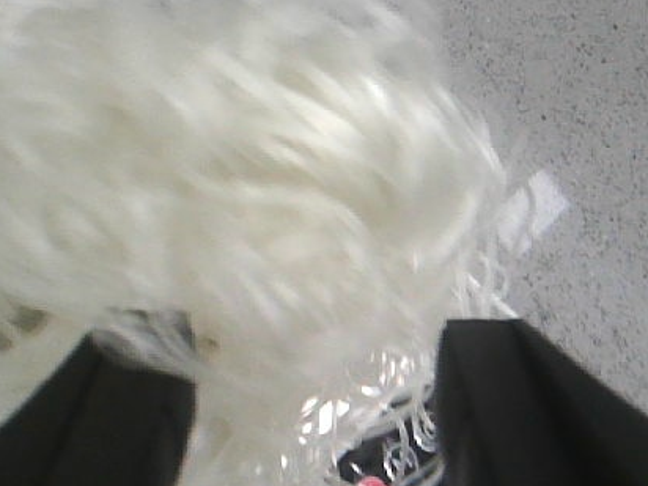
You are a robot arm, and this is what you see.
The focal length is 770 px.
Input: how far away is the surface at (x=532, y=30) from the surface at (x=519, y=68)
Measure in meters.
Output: Around 0.026 meters.
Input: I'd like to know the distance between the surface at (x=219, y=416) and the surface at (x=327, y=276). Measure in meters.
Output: Around 0.033 meters.
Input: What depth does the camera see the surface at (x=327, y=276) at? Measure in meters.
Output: Around 0.151 meters.
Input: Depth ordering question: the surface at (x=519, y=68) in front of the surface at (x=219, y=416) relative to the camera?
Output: No.
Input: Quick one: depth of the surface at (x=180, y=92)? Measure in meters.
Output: Around 0.154 meters.
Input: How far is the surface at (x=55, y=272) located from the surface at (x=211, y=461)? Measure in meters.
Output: Around 0.049 meters.
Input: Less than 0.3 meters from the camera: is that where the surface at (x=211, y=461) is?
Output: Yes.
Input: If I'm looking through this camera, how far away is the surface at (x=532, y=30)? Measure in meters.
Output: Around 0.370 meters.
